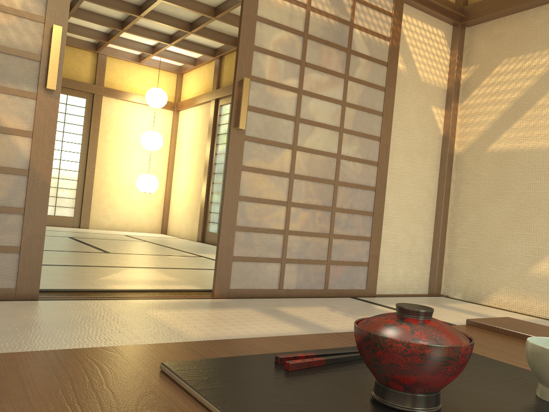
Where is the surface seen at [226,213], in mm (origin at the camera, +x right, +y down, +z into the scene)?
(-283, 45, 2933)

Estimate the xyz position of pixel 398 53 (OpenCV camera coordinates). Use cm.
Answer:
(91, -111, 368)

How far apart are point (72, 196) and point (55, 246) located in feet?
11.4

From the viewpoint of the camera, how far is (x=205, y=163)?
788 centimetres

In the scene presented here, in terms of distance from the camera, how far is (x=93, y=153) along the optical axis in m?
8.28

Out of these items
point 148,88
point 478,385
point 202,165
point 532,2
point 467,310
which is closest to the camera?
point 478,385

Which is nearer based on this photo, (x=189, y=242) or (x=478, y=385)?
(x=478, y=385)

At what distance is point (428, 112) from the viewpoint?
13.3ft

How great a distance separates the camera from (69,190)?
816 cm

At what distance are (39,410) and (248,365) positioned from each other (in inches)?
7.8

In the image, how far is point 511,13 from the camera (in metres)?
3.86

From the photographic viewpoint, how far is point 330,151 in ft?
11.1

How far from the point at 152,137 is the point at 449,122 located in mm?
5313

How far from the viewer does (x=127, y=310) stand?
2313 mm

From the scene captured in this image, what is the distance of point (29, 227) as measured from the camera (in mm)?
2354

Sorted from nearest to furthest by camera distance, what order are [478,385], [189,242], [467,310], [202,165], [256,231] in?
[478,385], [256,231], [467,310], [189,242], [202,165]

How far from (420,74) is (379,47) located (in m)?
0.58

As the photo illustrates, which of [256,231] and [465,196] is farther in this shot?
[465,196]

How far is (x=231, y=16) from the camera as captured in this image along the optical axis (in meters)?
6.42

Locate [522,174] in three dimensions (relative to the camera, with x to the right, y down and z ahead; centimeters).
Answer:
(181, -23, 367)

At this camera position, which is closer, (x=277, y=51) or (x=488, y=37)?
(x=277, y=51)

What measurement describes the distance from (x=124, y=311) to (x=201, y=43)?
6.21 metres

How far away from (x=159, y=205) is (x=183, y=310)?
266 inches
